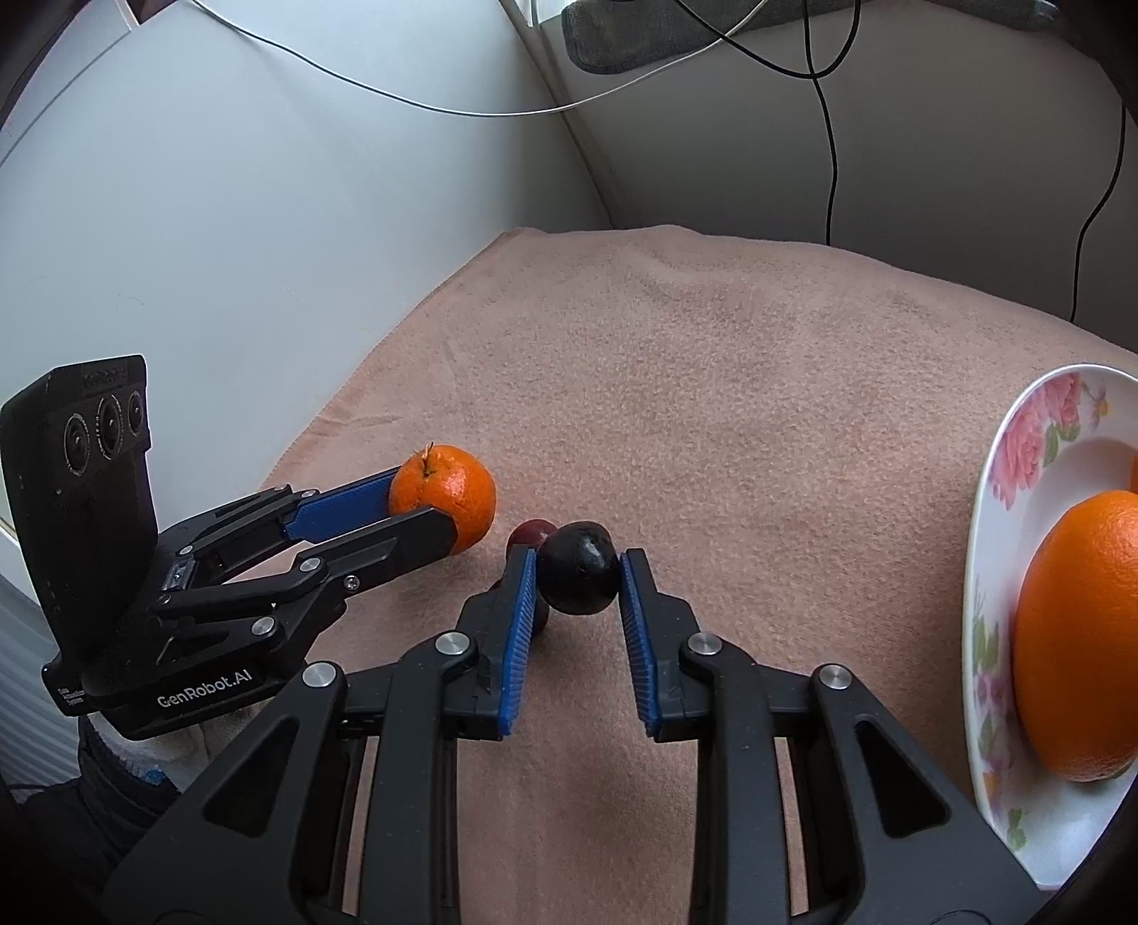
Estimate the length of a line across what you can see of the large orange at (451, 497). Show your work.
Real size ~ 3.9 cm
Endpoints: (402, 465), (491, 524)
Apparent size = sqrt((491 - 402)**2 + (524 - 465)**2) = 107 px
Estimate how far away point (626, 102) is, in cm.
31.4
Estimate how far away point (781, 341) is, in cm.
17.6
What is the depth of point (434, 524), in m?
0.133
